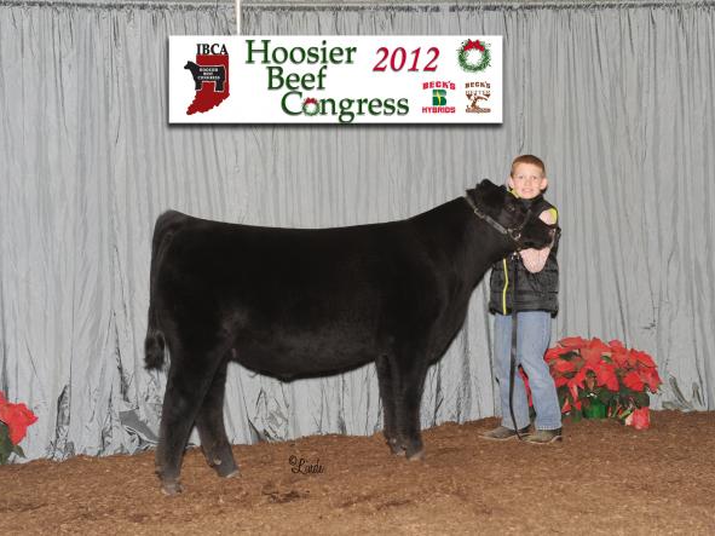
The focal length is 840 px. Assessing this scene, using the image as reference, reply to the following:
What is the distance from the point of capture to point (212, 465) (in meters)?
4.35

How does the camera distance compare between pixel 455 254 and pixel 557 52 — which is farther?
pixel 557 52

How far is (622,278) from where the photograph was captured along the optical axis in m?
5.80

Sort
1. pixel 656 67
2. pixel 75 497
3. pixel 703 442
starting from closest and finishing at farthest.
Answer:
pixel 75 497, pixel 703 442, pixel 656 67

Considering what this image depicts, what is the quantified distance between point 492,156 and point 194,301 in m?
2.63

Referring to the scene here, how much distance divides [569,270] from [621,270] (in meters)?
0.37

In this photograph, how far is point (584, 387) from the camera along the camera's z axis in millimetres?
5425

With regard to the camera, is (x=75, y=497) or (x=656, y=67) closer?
(x=75, y=497)

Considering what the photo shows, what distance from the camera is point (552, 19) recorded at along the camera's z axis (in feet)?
18.8

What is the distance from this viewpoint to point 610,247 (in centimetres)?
579

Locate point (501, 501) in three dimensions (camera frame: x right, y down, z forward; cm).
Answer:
(63, 102, 365)

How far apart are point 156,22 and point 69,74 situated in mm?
647

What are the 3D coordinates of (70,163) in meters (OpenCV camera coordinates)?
(-1.82, -0.66, 5.30)

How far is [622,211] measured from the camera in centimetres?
580

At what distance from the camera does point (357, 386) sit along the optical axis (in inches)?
219

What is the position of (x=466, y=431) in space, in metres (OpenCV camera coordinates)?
(0.70, 1.05, 5.38)

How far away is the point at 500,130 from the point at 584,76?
0.71 meters

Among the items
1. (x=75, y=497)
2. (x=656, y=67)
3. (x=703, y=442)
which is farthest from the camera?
(x=656, y=67)

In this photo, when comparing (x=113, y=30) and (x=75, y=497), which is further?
(x=113, y=30)

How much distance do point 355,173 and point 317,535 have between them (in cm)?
287

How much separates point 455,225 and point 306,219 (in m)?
1.37

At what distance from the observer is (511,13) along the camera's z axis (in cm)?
569

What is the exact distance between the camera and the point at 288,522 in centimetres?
346
